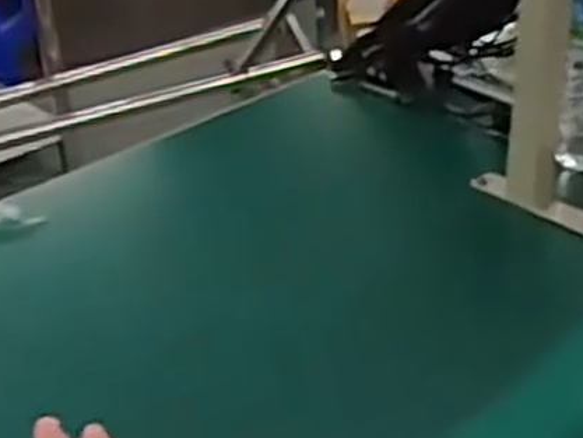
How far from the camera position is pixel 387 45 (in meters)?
1.101

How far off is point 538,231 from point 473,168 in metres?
0.115

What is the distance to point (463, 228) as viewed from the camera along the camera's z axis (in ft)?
3.103

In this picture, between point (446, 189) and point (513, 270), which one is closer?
point (513, 270)

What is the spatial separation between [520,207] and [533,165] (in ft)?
0.132

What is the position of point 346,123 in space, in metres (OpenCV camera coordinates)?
(0.056, -0.097, 1.082)

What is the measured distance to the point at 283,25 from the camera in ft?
8.184

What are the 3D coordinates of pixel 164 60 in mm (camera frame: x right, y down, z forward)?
(-320, -401, 2766)

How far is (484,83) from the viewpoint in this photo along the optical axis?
1101mm

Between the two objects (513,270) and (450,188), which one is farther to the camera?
(450,188)

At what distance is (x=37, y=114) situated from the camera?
7.909 ft

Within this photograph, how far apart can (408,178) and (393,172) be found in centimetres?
2.1

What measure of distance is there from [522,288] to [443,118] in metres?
0.228

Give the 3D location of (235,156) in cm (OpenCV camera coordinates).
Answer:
(-5.6, -6.4, 109.6)

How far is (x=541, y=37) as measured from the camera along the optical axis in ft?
2.635

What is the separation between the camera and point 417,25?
3.530ft

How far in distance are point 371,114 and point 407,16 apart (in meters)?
0.106

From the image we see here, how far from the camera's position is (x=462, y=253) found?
0.930 meters

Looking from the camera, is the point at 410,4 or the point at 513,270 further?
the point at 410,4

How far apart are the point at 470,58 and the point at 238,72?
4.737 feet

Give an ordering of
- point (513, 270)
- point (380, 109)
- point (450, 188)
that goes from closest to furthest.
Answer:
1. point (513, 270)
2. point (450, 188)
3. point (380, 109)

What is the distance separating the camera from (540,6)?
2.594ft

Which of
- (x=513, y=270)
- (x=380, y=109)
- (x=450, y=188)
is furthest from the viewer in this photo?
(x=380, y=109)
